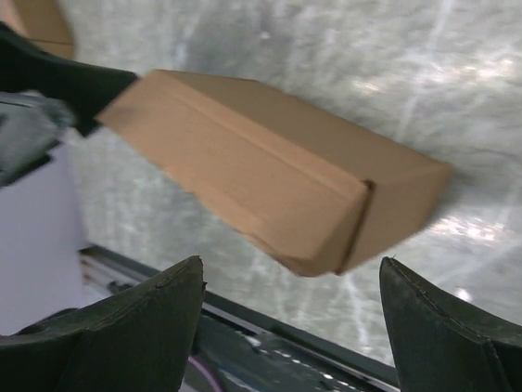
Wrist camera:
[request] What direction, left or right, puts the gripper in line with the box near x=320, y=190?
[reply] right
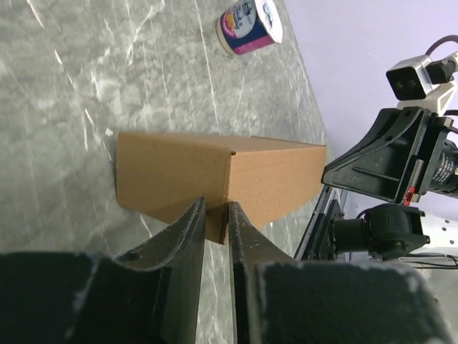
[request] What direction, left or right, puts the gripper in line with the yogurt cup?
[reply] right
